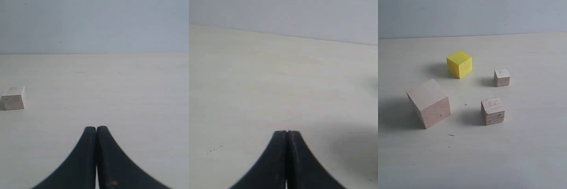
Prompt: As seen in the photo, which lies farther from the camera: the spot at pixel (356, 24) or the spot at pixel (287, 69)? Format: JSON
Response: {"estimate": "spot at pixel (356, 24)"}

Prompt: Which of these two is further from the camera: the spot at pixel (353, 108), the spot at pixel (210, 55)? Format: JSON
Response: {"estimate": "spot at pixel (210, 55)"}

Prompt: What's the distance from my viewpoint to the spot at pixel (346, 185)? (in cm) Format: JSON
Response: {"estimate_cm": 29}

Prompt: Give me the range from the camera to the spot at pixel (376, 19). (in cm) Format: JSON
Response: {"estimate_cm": 61}

